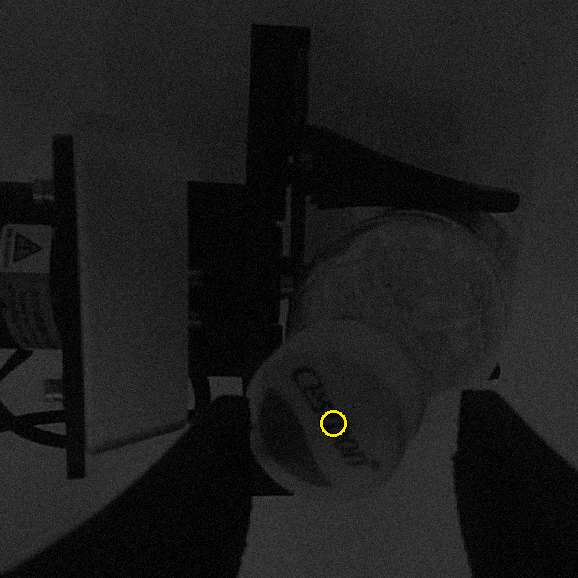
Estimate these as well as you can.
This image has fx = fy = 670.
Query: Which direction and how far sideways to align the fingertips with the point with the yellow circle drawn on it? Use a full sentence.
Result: The side offset from the fingertips to the point with the yellow circle drawn on it works out to 0.4 cm left.
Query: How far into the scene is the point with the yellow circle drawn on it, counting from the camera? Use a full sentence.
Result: The camera's distance to the point with the yellow circle drawn on it comes out to 11.5 cm.
